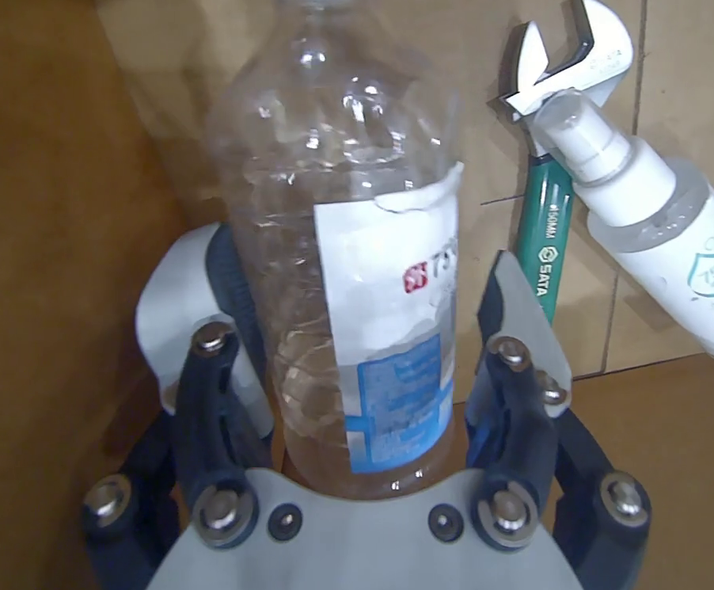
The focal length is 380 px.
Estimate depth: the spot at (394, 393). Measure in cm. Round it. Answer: Around 11 cm.
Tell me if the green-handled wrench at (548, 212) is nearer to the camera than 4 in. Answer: No.
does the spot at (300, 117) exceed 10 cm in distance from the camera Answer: No.
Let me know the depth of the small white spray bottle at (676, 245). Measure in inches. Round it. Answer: Around 5 in.
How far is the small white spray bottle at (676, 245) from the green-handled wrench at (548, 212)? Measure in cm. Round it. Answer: Around 4 cm.
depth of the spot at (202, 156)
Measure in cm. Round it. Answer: Around 14 cm.
